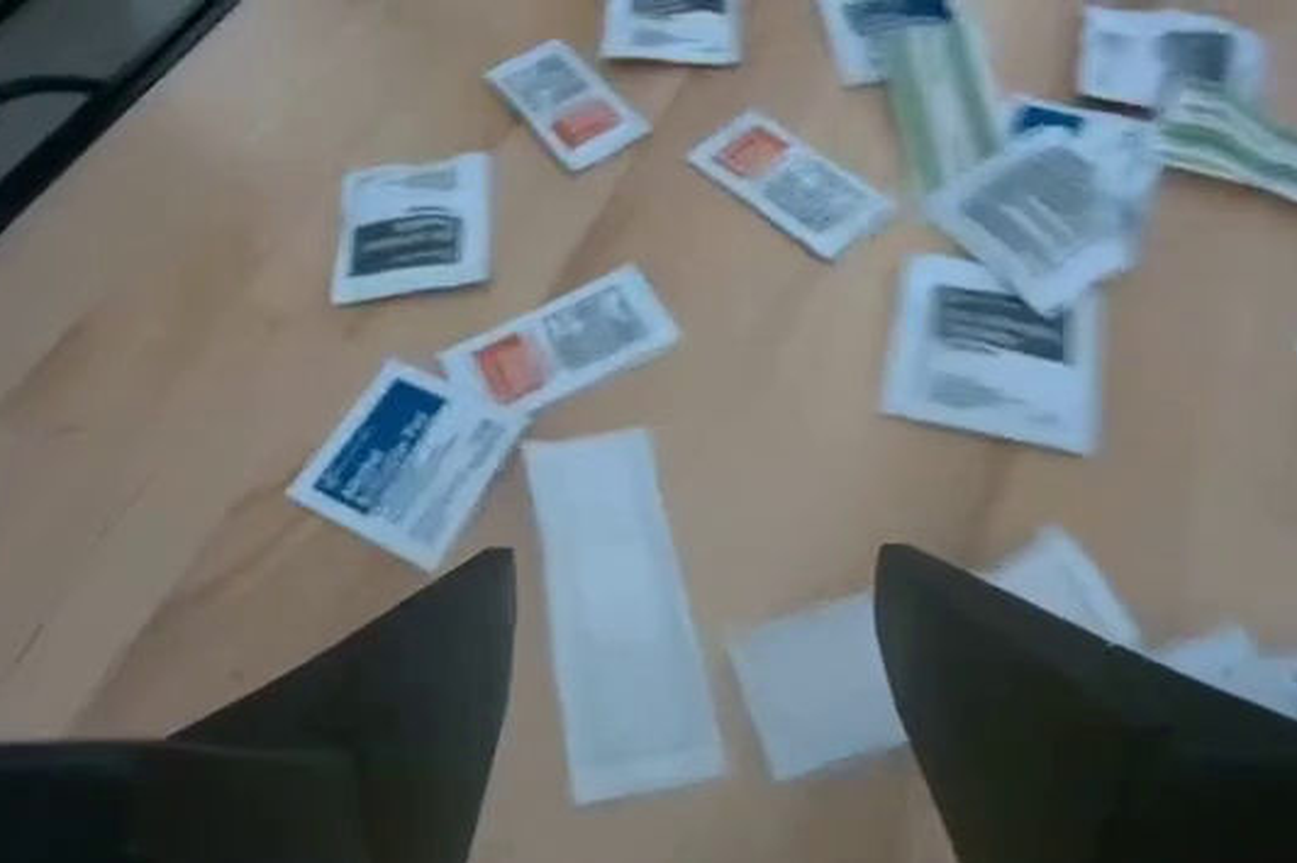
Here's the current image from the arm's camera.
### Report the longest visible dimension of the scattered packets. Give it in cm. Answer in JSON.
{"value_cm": 8.9}

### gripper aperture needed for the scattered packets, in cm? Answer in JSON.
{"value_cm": 3.4}

